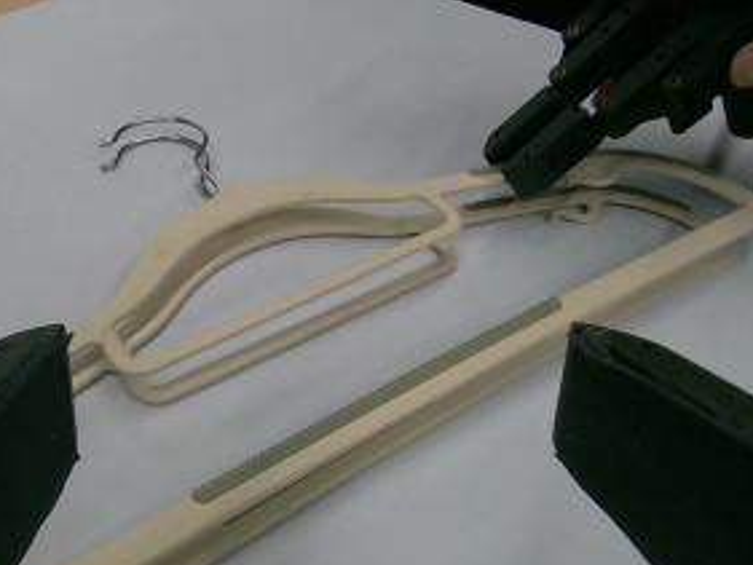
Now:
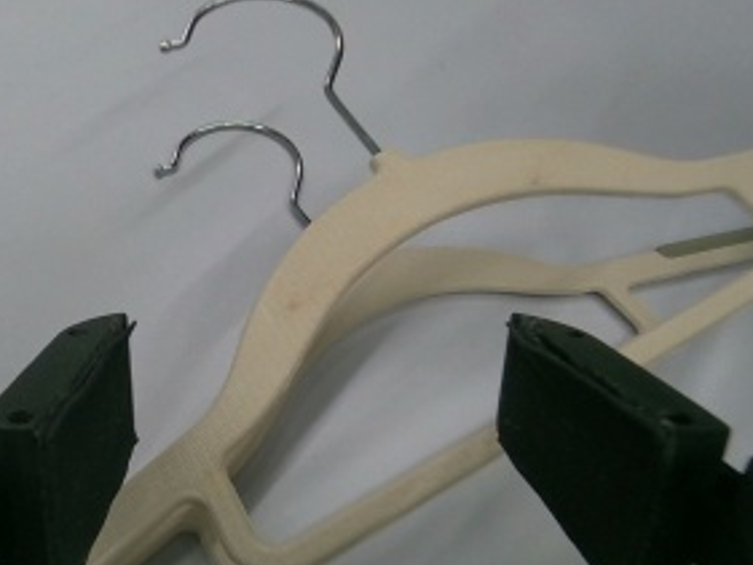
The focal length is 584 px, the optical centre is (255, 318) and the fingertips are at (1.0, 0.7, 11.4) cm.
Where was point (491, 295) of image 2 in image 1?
[337, 236]
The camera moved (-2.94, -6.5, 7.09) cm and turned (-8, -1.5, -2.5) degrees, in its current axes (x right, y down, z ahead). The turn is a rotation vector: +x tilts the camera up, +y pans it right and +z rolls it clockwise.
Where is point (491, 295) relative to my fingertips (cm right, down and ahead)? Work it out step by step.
Same point in image 1: (337, 236)
Lens distortion: small
With the camera's turn undone = (337, 236) rotated by (8, 1.5, 2.5) degrees = (361, 154)
Disparity in y = 154 - 295 = -141 px
Pixels from centre = 154 - 318 = -164 px
Depth = (focal length * move down - pixels from centre * move ahead) / disparity = (584 * (-6.5) - (-164) * 7.09) / (-141) = (-3796 - (-1162.76)) / (-141) = -2633.24 / (-141) = 18.7 cm
Right of the camera = (x - centre x) * depth / focal length = (491 - 255) * 18.7 / 584 = 7.6 cm
Down from the camera = (y - centre y) * depth / focal length = (295 - 318) * 18.7 / 584 = -0.7 cm
Offset = (right, down, depth) - fingertips = (7.6, -0.7, 18.7) - (1.0, 0.7, 11.4) = (6.6, -1.4, 7.3) cm
Between the fingers? no
